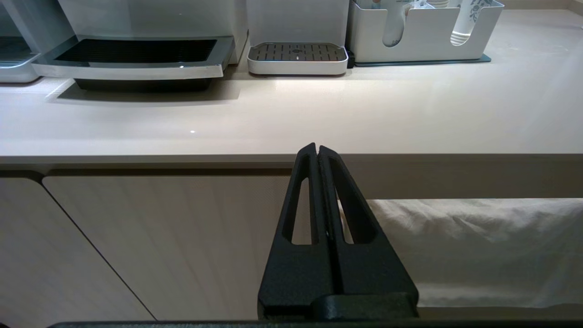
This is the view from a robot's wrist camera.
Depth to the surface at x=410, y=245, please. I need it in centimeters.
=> 74.0 cm
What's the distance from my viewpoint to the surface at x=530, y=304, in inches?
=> 29.5 in
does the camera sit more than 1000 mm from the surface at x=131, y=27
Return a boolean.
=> false
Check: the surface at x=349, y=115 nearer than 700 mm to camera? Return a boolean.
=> true
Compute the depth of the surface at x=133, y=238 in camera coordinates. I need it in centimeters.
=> 51.6 cm
